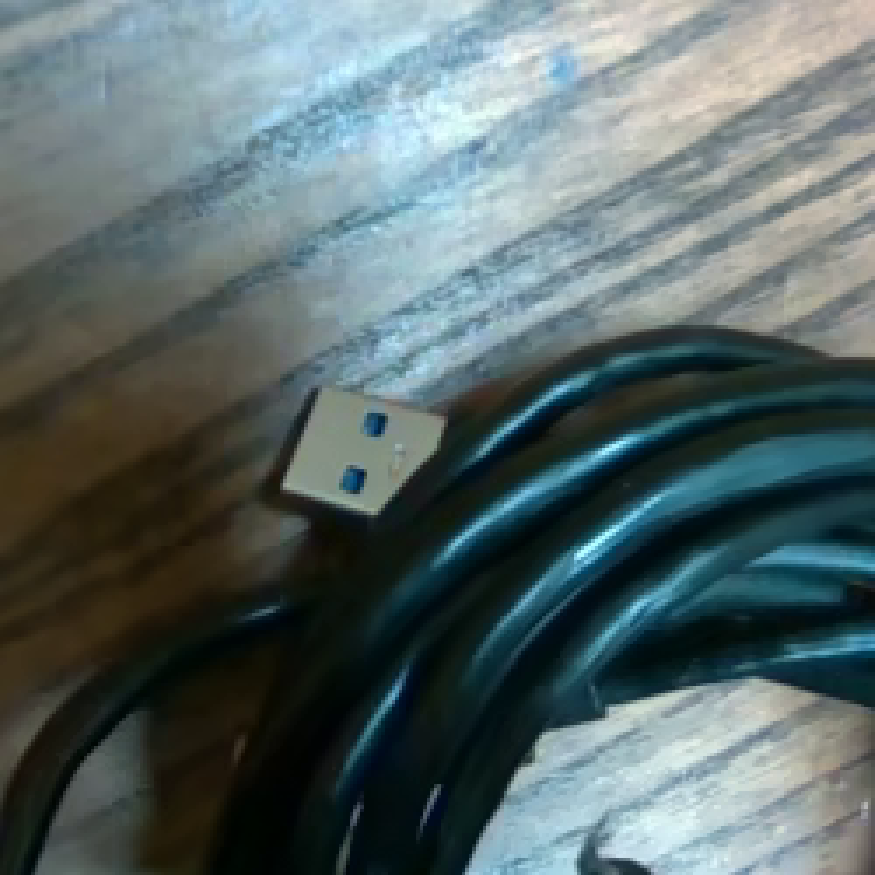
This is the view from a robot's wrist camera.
How wide is the plug near (369,439), so I know how far to open the claw?
(A) 0.5 inches
(B) 1.0 inches

A

Distance of the plug near (369,439) from the lens?
(A) 2.7 inches
(B) 4.5 inches
(C) 7.6 inches
(D) 12.8 inches

B

